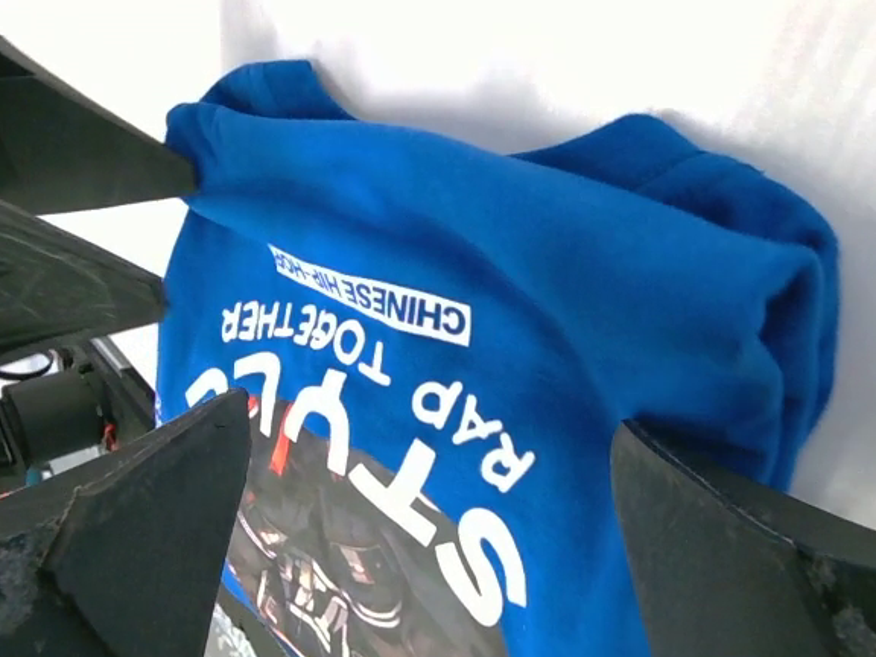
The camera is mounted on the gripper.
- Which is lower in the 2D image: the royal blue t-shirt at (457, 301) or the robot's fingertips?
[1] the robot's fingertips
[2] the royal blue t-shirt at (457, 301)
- [1]
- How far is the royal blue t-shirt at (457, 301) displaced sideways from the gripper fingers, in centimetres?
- 0.8 centimetres right
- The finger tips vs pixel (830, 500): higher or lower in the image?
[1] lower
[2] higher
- [2]
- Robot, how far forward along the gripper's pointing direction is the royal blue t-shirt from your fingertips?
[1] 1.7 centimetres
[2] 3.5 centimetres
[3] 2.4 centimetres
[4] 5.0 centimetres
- [2]
